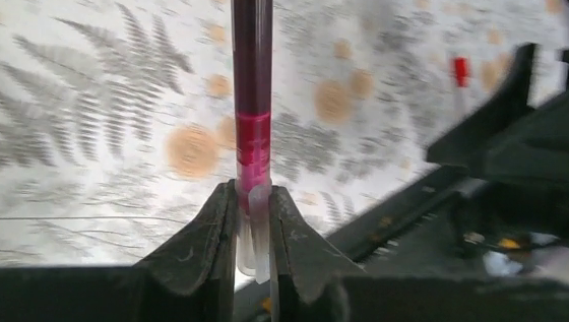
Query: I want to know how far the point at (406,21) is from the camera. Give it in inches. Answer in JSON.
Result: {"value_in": 18.7}
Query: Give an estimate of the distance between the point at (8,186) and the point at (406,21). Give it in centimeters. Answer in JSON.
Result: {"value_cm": 40.7}
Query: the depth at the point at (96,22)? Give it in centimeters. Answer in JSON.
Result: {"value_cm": 29.2}
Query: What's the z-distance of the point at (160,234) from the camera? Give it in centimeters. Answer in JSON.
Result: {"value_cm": 31.4}
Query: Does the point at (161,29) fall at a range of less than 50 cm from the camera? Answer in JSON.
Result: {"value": true}
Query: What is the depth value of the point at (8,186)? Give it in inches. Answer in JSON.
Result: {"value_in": 10.3}
